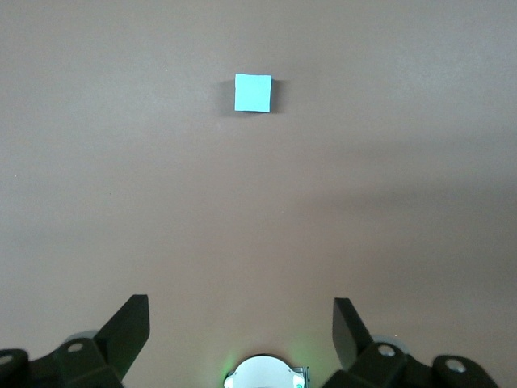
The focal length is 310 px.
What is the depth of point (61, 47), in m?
0.573
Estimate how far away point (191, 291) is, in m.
0.685
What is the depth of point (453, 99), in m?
0.574
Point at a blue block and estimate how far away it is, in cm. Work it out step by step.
Position in the image: (252, 88)
Endpoints: (235, 92), (270, 93)
Apparent size = sqrt((270 - 235)^2 + (93 - 92)^2) = 35 px
Actual size: about 6.0 cm
Distance = focal length * actual size / apparent size = 310 * 6.0 / 35 = 53.1 cm
